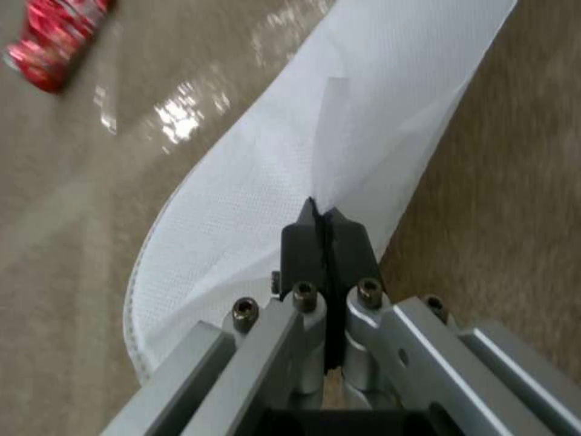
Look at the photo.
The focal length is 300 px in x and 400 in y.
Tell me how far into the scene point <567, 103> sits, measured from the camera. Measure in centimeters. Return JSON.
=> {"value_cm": 13.0}
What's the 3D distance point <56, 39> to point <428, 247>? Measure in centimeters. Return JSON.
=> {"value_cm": 42.9}
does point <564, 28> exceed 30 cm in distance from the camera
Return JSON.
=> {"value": false}
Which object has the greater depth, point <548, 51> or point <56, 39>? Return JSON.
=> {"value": "point <56, 39>"}
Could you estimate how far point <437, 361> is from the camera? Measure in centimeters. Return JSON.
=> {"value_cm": 6.6}
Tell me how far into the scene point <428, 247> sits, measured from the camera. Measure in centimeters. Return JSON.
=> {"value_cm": 14.5}
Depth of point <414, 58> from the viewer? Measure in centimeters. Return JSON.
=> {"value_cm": 14.3}
